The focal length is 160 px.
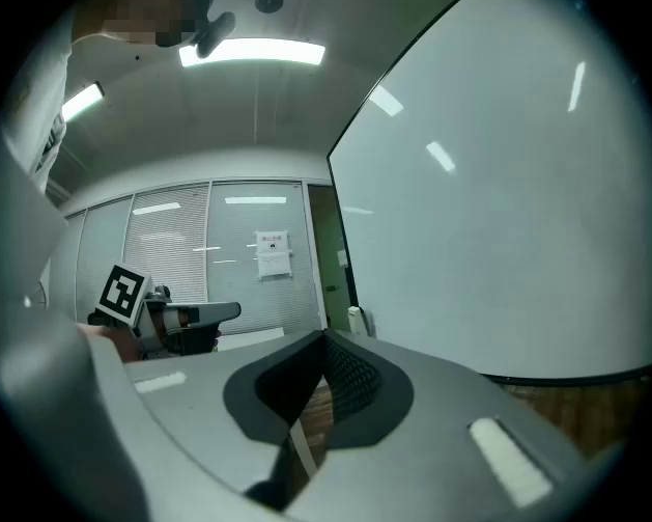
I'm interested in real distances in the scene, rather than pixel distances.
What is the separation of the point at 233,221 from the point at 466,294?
1.776 meters

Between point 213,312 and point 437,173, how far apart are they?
0.483 m

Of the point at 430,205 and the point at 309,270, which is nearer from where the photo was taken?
the point at 430,205

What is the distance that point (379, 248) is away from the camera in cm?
47.6

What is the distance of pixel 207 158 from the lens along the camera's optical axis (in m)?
1.457

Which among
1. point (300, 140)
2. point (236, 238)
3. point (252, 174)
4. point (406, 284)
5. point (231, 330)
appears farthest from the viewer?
point (300, 140)

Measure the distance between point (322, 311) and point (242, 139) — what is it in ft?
7.945

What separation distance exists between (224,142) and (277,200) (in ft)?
3.937

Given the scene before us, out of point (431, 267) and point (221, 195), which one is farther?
point (221, 195)

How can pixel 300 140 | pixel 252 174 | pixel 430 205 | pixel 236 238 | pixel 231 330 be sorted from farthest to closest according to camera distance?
pixel 300 140
pixel 252 174
pixel 236 238
pixel 231 330
pixel 430 205

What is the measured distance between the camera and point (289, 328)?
144.2 cm

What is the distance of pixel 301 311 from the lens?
1511 mm

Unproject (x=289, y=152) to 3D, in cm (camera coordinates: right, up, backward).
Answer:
(-49.2, 146.9, -183.6)

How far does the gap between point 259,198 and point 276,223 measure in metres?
0.354

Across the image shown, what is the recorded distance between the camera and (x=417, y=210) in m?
0.343

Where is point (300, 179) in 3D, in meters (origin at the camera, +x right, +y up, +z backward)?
(-0.316, 0.997, -1.765)

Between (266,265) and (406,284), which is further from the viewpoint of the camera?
(266,265)

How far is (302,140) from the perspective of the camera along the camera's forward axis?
1.943 metres

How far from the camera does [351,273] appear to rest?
61.9 cm

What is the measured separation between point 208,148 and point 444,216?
2519mm

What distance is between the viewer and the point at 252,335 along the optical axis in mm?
1194

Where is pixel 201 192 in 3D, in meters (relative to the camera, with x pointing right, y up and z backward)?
(-1.365, 0.744, -1.371)

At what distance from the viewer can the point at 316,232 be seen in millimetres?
1776
